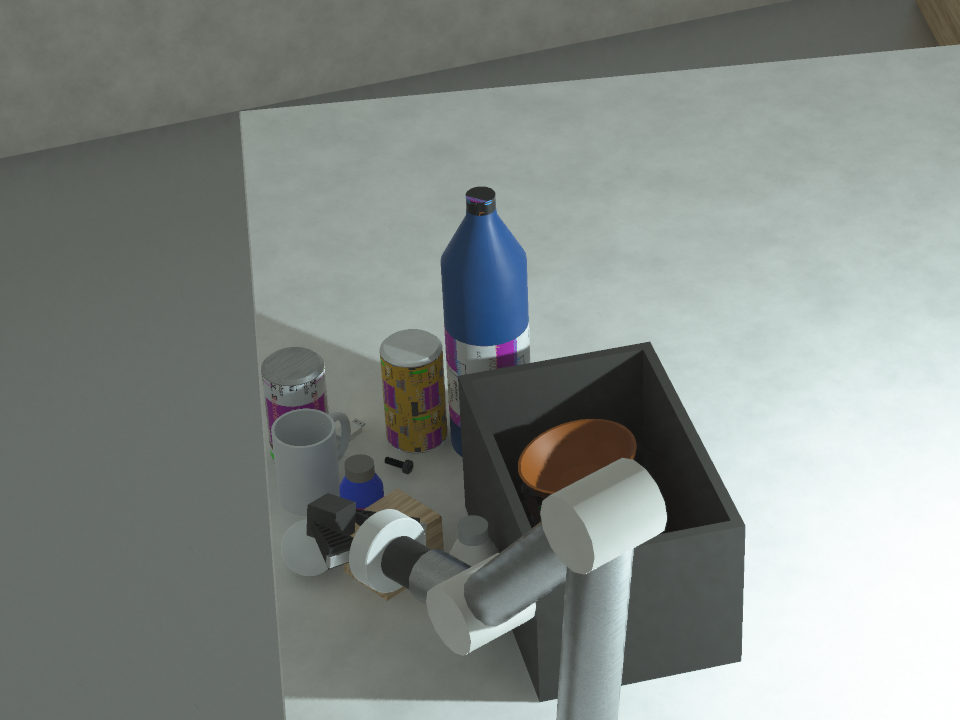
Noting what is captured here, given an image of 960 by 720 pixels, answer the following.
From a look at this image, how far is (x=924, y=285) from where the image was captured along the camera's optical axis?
114.08 inches

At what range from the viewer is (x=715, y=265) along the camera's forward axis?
294.7 cm

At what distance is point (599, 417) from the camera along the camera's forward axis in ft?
8.433

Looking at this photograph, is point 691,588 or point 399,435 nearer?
point 691,588

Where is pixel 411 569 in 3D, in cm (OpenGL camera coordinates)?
(-6.3, -19.2, -230.9)

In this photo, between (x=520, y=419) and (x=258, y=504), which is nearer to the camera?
(x=520, y=419)

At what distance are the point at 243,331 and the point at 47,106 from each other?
0.763 m

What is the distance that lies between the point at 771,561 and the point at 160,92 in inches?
103.59

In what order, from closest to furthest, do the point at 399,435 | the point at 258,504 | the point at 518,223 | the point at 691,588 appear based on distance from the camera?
the point at 691,588 → the point at 399,435 → the point at 518,223 → the point at 258,504

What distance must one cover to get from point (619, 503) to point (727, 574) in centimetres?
41.3

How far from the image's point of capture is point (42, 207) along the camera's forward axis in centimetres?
470.4

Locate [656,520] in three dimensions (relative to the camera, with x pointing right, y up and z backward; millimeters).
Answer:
(138, -126, -1971)

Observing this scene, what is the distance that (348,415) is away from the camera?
2.743 metres

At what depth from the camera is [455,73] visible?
5045 mm

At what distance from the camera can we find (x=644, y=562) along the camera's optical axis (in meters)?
2.303

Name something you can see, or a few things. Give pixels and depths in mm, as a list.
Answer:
- ball [302, 551]: 2496 mm
- bolt [400, 464]: 2655 mm

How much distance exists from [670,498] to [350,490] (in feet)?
1.055

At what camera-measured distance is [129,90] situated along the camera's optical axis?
485.8 cm
